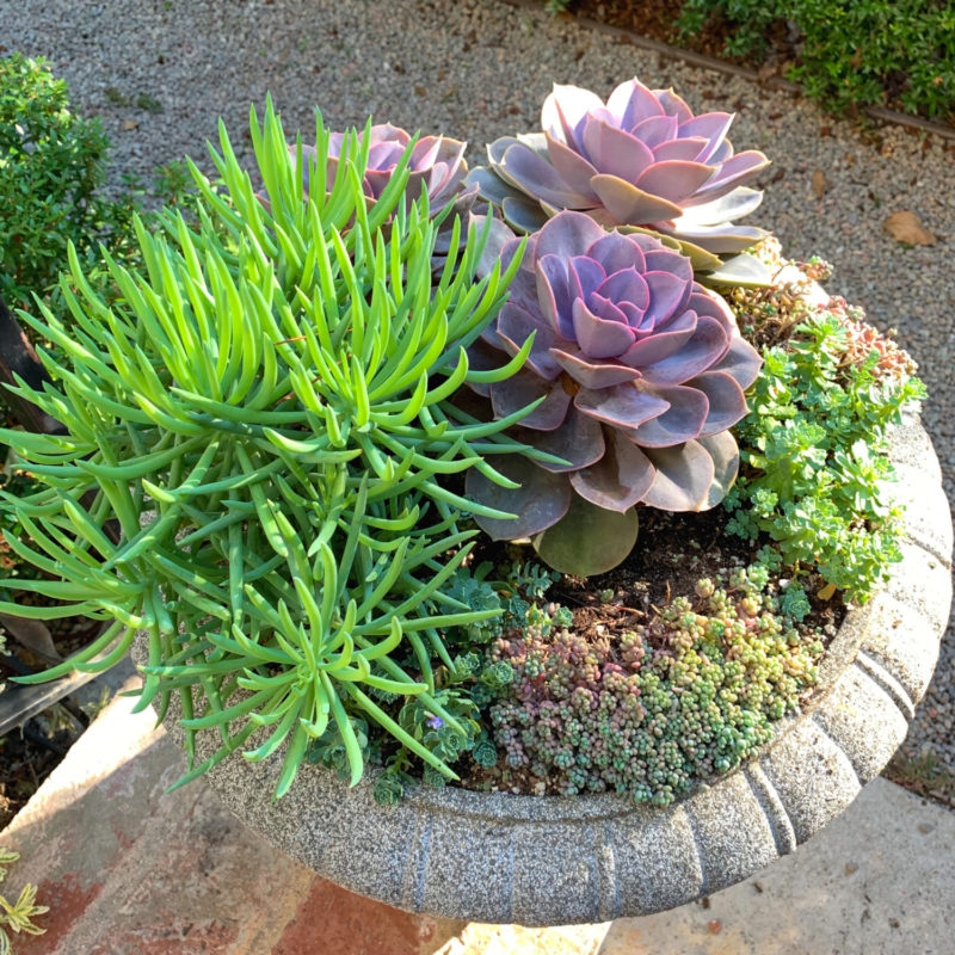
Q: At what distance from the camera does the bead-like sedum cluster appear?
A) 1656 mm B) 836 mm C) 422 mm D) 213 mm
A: B
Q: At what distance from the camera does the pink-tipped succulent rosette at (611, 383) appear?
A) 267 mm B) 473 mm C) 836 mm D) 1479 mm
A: C
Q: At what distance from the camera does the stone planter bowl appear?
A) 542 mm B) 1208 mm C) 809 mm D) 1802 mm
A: C
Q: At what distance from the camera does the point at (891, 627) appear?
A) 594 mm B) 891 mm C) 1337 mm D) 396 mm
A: B
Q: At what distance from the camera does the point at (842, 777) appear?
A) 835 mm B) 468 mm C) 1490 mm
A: A
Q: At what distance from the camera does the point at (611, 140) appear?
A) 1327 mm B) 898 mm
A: B
